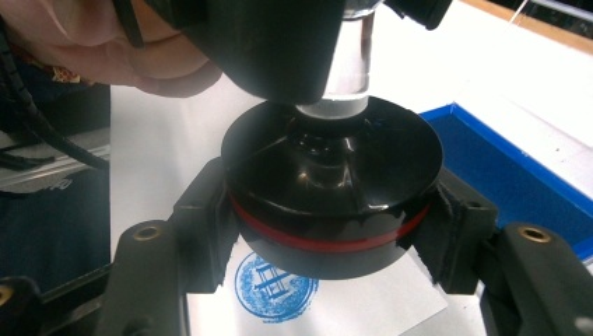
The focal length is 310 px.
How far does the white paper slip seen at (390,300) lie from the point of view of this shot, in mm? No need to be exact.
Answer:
About 152mm.
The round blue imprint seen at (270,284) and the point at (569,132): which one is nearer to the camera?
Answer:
The round blue imprint seen at (270,284).
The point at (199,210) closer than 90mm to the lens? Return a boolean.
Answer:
True
